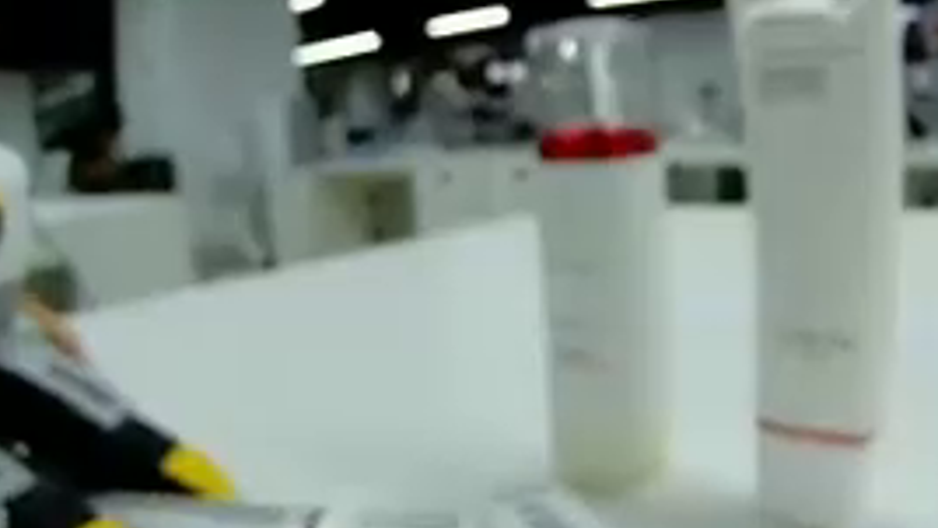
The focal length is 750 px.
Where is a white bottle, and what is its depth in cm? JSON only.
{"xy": [596, 169], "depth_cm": 24.1}
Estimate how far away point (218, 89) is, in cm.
444.1
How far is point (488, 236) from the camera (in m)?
0.916
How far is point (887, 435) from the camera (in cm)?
27.2
